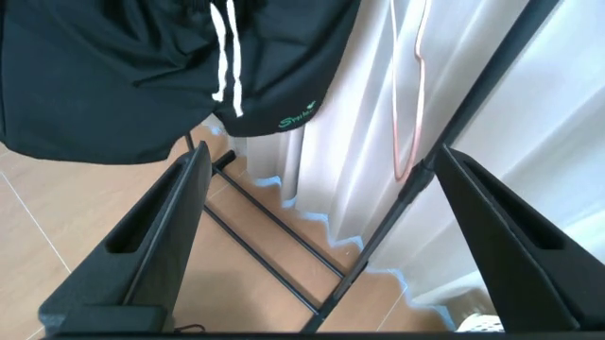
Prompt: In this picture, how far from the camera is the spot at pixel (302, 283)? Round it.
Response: 1.14 m

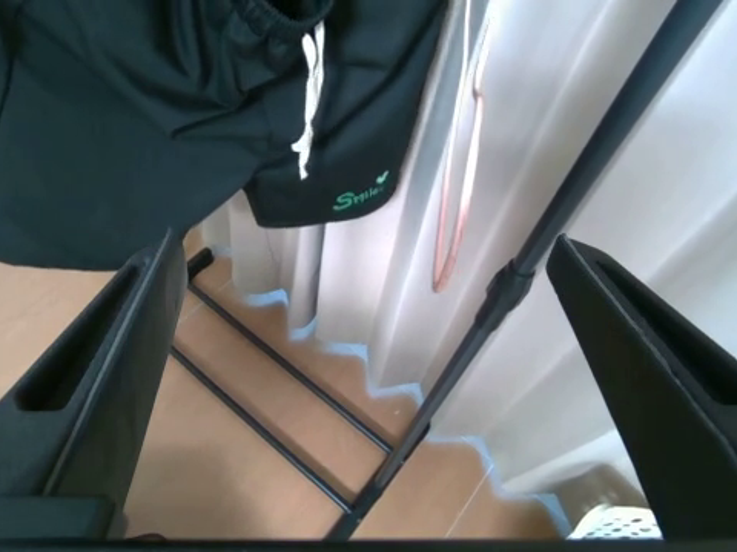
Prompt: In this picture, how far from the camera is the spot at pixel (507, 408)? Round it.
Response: 1.08 m

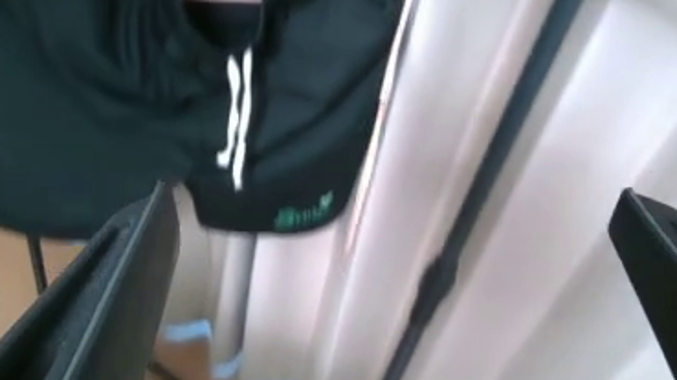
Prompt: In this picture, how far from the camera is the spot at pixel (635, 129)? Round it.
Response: 0.67 m

